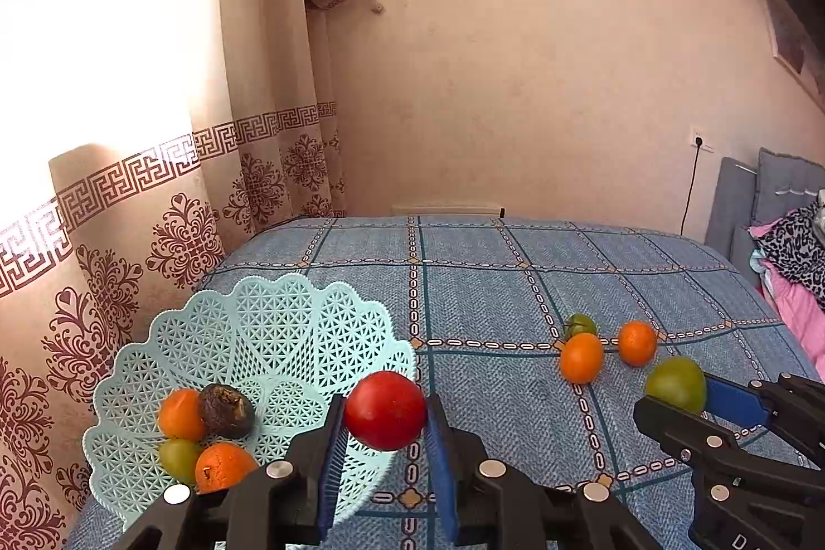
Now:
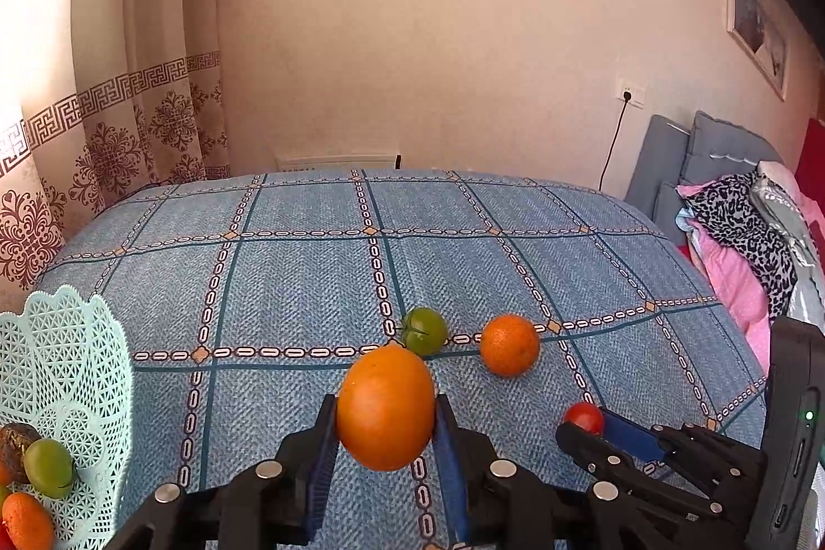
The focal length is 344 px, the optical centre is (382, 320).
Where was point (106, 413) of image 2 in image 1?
[329, 382]
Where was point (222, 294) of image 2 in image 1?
[424, 302]
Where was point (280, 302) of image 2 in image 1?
[472, 311]
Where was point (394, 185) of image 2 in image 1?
[529, 232]
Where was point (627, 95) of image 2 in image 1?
[698, 141]
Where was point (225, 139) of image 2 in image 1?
[342, 185]
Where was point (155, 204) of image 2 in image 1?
[321, 231]
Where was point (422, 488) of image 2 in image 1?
[593, 436]
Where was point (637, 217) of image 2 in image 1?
[715, 256]
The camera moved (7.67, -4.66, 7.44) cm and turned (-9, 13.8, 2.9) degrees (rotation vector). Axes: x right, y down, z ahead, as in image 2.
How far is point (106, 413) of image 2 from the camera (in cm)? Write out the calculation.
Same point in image 1: (329, 382)
Lens distortion: too large to triangulate
Depth ≈ 15.5 cm
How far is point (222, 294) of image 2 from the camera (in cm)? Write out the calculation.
Same point in image 1: (424, 302)
Lens distortion: too large to triangulate
Depth ≈ 23.3 cm
